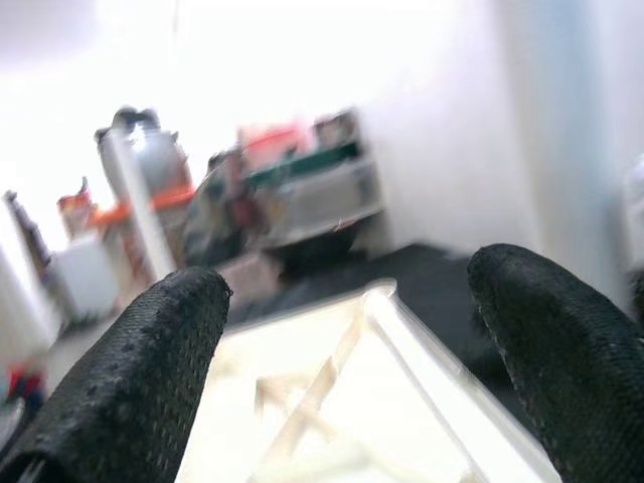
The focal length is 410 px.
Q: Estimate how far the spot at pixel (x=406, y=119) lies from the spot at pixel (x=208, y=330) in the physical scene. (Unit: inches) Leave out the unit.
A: 34.4
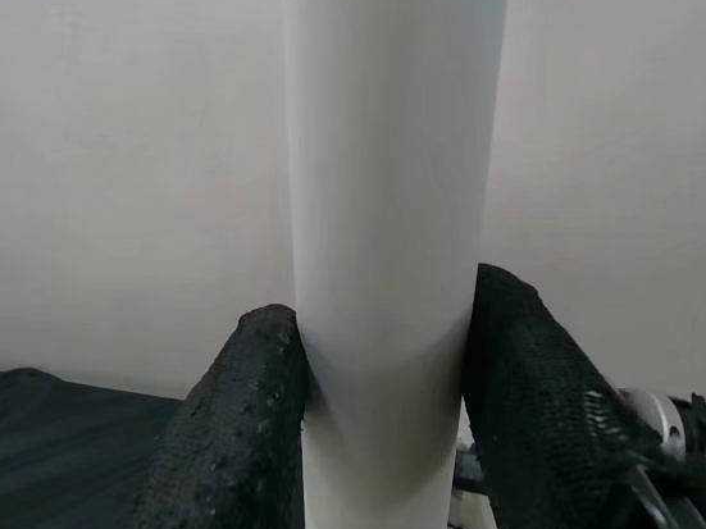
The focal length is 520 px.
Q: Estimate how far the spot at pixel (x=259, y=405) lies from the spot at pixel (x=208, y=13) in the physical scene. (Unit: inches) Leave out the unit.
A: 15.3
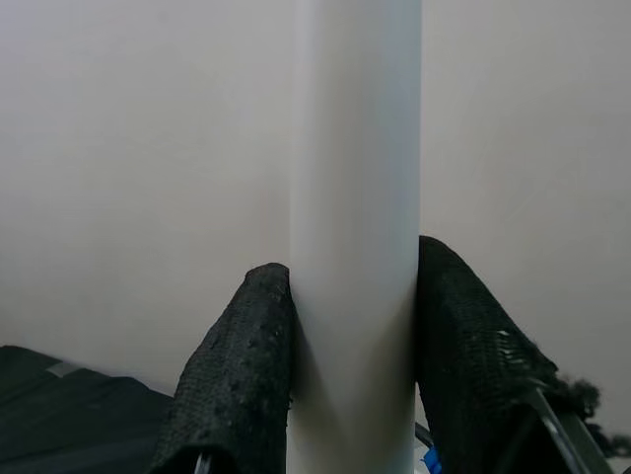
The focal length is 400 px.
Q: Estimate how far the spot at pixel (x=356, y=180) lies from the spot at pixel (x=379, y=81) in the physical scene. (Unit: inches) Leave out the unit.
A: 0.7
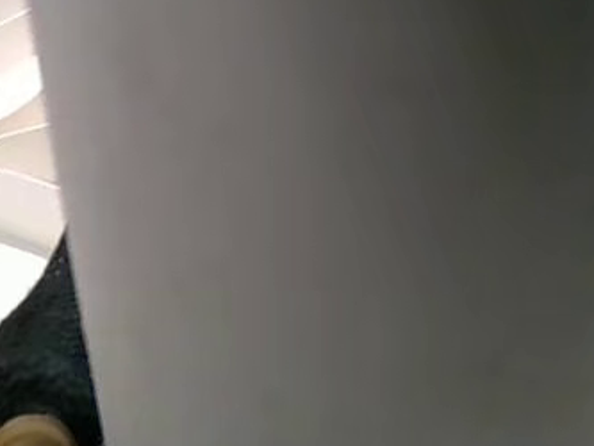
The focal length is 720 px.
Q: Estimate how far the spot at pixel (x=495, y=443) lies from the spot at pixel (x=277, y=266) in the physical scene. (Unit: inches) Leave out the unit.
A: 1.0
